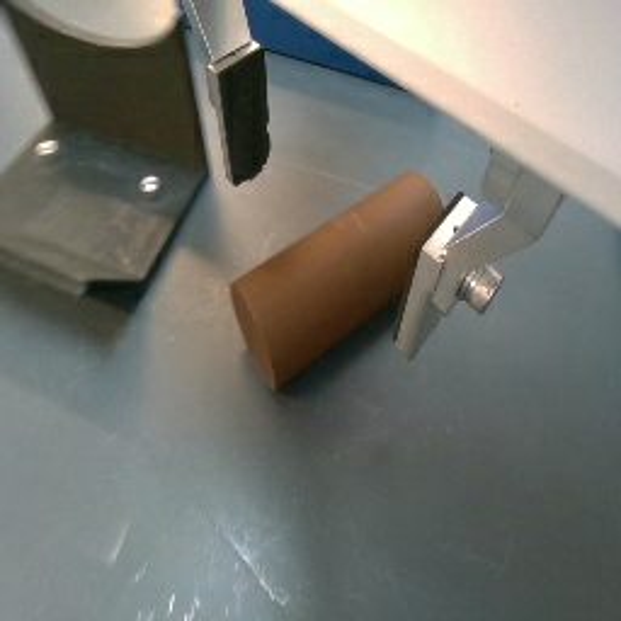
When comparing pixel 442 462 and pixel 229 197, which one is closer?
pixel 442 462

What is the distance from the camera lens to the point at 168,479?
160 millimetres

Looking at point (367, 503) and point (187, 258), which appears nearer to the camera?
point (367, 503)

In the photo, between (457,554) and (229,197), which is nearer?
(457,554)

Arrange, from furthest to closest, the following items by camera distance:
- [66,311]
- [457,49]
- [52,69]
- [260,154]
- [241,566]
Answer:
[52,69]
[66,311]
[260,154]
[241,566]
[457,49]

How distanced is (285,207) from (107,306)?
107 millimetres

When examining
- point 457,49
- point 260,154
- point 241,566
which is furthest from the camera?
point 260,154

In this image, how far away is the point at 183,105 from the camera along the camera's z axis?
0.691ft

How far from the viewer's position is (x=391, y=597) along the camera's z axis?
141mm

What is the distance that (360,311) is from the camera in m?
0.17

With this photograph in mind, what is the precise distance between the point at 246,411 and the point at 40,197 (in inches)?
6.45

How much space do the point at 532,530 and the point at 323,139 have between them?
0.670 feet

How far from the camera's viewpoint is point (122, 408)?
173 millimetres

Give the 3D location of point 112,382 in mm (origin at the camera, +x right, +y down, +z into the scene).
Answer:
(-91, 26, 179)

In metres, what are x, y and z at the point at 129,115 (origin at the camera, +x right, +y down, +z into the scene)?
(-0.106, -0.089, 0.229)

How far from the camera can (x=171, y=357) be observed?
185 millimetres

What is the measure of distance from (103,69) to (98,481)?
169 millimetres

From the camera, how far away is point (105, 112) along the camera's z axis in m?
0.23

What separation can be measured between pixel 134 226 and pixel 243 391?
10.0 centimetres

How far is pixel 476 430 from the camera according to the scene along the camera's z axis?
0.556ft

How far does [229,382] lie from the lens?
0.18 m

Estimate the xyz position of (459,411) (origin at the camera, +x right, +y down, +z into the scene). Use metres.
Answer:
(0.072, 0.035, 0.174)

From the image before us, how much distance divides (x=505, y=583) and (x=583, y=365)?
93 mm
